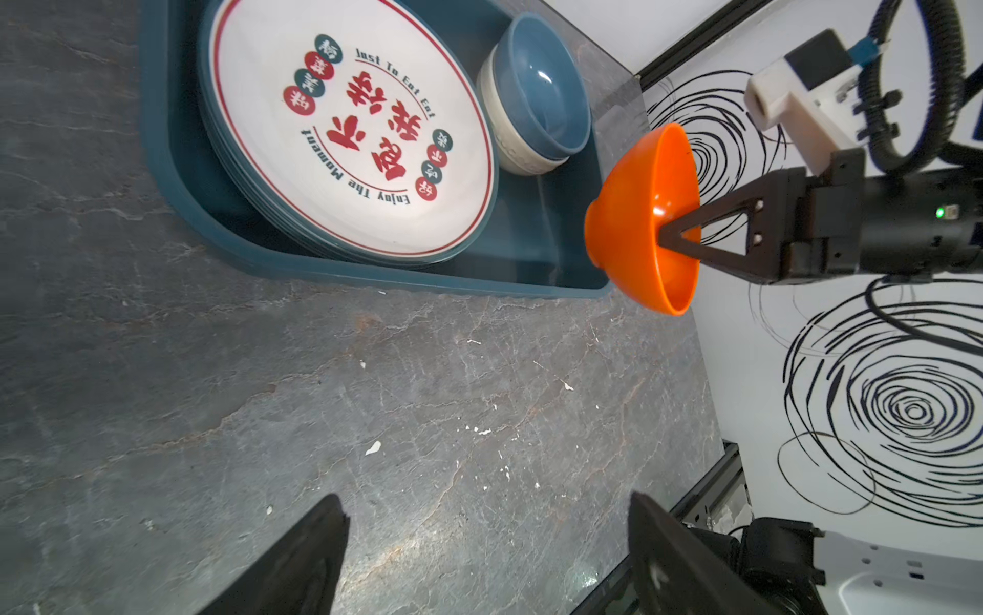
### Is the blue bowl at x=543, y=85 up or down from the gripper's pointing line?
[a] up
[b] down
a

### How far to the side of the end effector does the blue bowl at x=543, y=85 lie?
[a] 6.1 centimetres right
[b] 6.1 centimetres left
a

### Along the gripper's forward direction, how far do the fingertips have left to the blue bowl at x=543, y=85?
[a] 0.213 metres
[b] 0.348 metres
b

